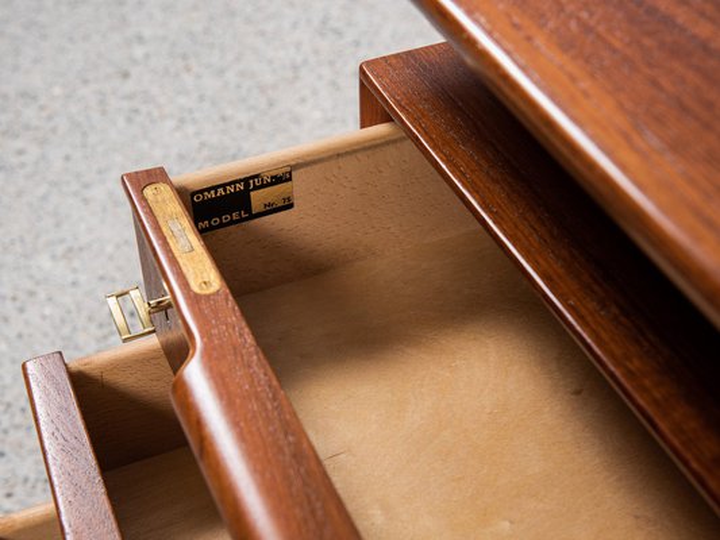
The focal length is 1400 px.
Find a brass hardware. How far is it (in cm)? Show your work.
Position in the image: (139, 309)
Edges: (112, 316), (172, 305)
Apparent span = sqrt((172 - 112)^2 + (316 - 305)^2) = 61 px
Physical span ≈ 2.8 cm
Depth = focal length * physical span / apparent span = 1400 * 2.8 / 61 = 64.3 cm
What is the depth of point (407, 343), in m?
0.710
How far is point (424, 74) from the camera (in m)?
0.677
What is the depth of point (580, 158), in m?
0.517
